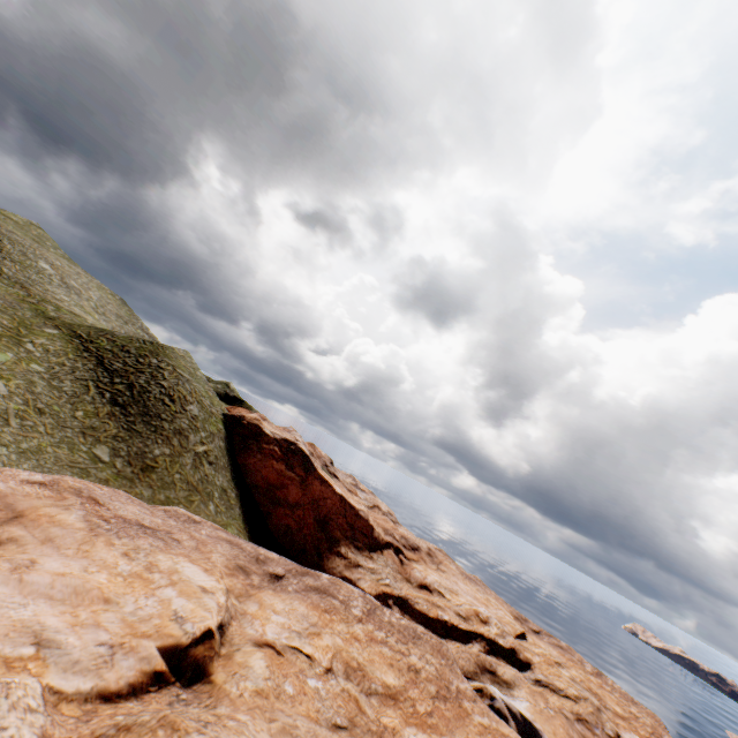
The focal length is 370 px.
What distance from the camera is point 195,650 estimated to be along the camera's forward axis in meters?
16.0

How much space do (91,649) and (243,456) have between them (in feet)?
92.0

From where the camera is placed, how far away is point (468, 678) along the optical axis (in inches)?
1080

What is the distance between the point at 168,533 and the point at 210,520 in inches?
315

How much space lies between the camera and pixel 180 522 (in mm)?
25047

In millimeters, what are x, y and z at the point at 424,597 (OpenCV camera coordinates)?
(6020, 24638, 39719)

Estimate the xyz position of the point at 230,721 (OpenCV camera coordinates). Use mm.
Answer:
(-5195, 13172, 13797)

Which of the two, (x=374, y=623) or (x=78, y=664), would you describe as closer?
(x=78, y=664)

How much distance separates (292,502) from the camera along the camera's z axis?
40.5 metres

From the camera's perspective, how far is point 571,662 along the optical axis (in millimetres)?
52312

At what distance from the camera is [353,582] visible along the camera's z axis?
37719 millimetres

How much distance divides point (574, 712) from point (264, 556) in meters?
30.1

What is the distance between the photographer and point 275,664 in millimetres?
18984

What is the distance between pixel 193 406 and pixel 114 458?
10515mm

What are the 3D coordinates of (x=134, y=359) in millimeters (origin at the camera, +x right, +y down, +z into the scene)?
(-23391, -977, 36781)

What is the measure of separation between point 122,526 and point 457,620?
32.9 meters

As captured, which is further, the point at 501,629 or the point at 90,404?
the point at 501,629

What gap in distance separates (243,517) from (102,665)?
22854 millimetres

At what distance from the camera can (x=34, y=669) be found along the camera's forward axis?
1192 centimetres

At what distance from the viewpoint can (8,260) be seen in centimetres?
4678

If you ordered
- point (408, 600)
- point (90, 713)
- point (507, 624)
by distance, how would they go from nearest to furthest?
1. point (90, 713)
2. point (408, 600)
3. point (507, 624)

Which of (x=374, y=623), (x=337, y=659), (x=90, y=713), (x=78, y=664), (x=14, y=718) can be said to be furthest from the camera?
(x=374, y=623)

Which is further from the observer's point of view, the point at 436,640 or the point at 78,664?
the point at 436,640
